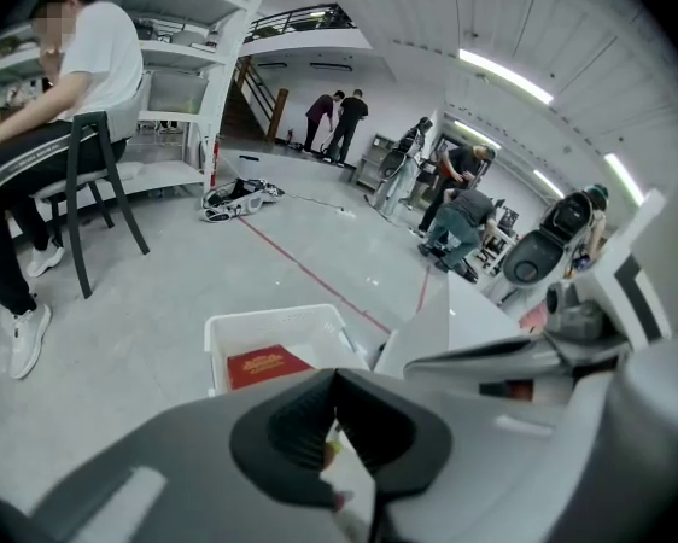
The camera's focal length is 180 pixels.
The basket at (288, 323) and pixel (344, 175) sit about 3.89 metres from each other.
Pixel (404, 221) and pixel (440, 196) sit about 0.73 metres from each other.
Pixel (311, 152) and pixel (234, 130) sit about 1.80 metres from each other.
Pixel (419, 234) and pixel (472, 266) sit about 1.12 metres from each other.
The distance from the camera to the basket at (288, 323) comes out to 0.50 metres.
Looking through the camera, pixel (234, 130) is about 2.94 metres away.
